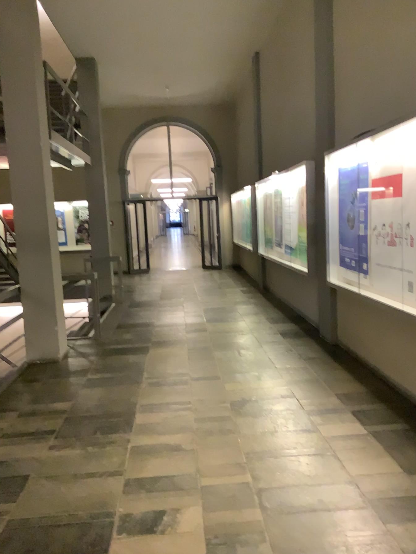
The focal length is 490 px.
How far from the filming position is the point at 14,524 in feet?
8.37

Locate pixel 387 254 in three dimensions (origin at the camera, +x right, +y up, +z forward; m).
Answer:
(1.52, 0.19, 4.13)

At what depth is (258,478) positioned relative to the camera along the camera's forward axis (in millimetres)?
2914

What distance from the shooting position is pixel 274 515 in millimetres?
2552

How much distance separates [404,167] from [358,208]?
0.98 m

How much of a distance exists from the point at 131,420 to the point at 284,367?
174 cm

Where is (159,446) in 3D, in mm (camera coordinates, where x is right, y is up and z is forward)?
(-336, -1169, 3390)

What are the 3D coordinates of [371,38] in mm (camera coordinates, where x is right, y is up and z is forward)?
(1466, 2142, 4362)

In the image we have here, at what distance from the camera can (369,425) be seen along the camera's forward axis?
141 inches

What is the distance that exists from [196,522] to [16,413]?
2.23 meters

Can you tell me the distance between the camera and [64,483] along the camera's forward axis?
2.97 m

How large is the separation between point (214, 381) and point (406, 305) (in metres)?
1.88

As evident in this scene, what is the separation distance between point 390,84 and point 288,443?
298 centimetres

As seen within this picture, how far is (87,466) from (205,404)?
3.99ft

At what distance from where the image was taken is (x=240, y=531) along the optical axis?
245 cm

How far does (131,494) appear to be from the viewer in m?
2.81

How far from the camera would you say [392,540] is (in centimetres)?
232

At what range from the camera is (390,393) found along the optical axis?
4.16 metres
